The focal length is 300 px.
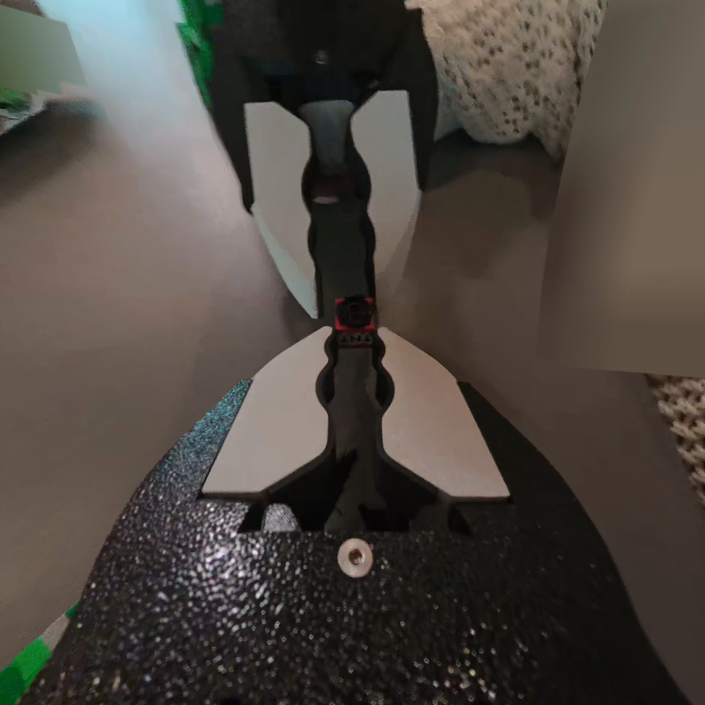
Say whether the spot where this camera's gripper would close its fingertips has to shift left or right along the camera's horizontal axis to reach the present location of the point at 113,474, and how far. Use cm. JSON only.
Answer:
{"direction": "left", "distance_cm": 11.2}

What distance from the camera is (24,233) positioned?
0.647 feet

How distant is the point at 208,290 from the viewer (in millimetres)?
186

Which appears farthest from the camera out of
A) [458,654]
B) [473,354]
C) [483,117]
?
[483,117]

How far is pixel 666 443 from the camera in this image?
0.521 ft

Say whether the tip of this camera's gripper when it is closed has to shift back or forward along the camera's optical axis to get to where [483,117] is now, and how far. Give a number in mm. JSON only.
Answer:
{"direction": "forward", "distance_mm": 106}

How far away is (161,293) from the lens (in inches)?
7.21

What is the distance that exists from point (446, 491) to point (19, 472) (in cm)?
18.9

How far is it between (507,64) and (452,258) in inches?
6.25

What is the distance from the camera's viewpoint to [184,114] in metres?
0.267

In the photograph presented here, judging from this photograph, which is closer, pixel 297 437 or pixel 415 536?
pixel 415 536

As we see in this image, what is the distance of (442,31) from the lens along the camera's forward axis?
0.209 meters

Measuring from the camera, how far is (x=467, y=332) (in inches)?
7.22

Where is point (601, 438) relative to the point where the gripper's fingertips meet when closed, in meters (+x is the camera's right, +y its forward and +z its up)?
(0.133, 0.014, -0.056)

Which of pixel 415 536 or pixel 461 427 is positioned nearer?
pixel 415 536

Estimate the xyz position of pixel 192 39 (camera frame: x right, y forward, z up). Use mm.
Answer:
(-123, 227, 241)

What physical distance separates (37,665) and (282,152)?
0.203 m

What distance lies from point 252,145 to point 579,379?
0.208m

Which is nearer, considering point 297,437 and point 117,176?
point 297,437

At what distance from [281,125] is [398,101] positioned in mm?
50

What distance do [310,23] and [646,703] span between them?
203mm

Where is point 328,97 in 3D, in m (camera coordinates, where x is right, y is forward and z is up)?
(-0.011, 0.136, 0.117)

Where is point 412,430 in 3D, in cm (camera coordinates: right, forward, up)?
(1.6, 7.8, -2.1)

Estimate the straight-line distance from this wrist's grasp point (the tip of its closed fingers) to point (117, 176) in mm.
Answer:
235

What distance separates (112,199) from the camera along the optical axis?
21.6cm

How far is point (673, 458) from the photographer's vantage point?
0.510 ft

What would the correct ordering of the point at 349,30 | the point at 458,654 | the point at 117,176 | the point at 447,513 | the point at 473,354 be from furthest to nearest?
the point at 117,176, the point at 473,354, the point at 349,30, the point at 447,513, the point at 458,654
